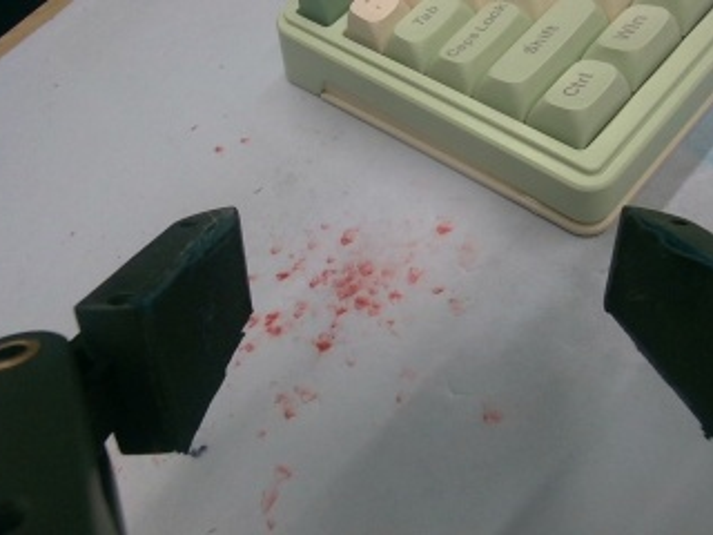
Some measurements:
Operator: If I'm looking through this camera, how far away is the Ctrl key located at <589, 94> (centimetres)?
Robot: Approx. 12.1 cm.
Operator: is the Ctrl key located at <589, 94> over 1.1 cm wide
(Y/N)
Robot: Y.
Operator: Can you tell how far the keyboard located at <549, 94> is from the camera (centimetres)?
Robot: Approx. 12.5 cm.
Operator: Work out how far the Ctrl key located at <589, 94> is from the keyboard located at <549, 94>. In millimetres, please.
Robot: Approx. 10 mm.
